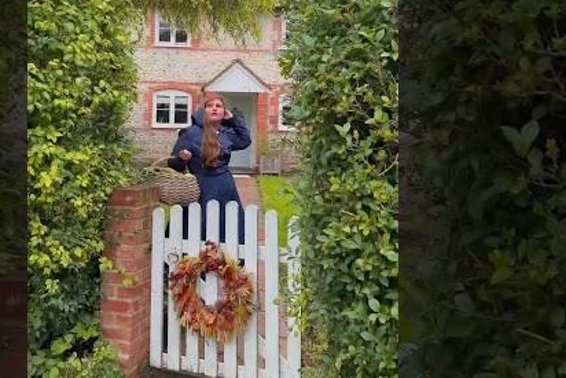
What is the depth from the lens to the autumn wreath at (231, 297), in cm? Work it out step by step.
Edges: (213, 242), (213, 340)
Actual span parallel to the image plane ≈ 33.6 cm
Span in pixels = 340 − 242 = 98 px
Focal length ≈ 720 px
Depth = focal length × actual span ÷ span in pixels = 720 × 33.6 ÷ 98 = 246.9 cm
